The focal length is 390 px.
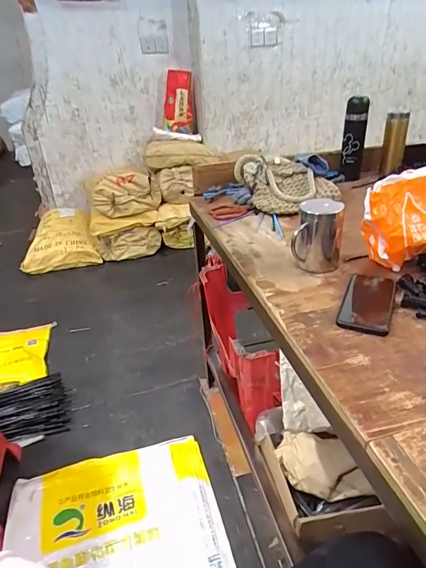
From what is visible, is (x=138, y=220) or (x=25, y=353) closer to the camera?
(x=25, y=353)

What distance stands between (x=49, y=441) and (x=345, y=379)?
115.0 centimetres

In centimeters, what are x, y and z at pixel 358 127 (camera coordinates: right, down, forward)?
(40.7, -43.9, 109.9)

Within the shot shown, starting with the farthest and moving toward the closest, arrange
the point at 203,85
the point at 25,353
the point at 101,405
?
the point at 203,85, the point at 25,353, the point at 101,405

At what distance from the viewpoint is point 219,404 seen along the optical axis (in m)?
1.404

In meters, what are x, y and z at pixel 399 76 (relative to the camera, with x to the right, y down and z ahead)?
(1.139, -1.267, 2.390)

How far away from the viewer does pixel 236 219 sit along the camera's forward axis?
0.985 meters

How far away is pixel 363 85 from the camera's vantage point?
2406 mm

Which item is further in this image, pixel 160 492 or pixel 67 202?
pixel 67 202

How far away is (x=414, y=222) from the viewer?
2.138 feet

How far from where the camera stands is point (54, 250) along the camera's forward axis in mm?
2311

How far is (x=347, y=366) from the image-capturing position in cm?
51.3

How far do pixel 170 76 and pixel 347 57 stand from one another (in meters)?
1.106

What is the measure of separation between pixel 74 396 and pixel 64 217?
55.42 inches

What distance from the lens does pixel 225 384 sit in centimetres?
132.8

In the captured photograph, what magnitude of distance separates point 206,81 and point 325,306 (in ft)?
6.946

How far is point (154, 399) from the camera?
1.440m

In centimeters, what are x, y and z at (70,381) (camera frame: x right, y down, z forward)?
(-54.4, 37.6, 150.2)

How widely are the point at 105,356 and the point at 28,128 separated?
154.2 cm

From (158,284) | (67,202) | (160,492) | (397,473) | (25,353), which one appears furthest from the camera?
(67,202)

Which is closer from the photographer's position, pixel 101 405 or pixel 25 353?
pixel 101 405

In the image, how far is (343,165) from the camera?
1.157m

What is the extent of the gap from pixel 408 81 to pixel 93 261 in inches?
87.18
